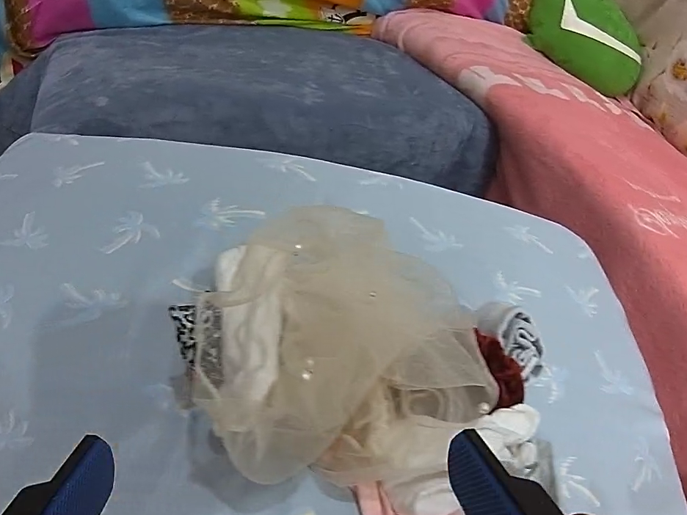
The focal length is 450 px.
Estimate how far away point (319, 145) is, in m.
0.575
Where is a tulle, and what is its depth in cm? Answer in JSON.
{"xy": [375, 336], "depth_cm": 18.4}
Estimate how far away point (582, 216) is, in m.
0.499
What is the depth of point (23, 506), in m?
0.076
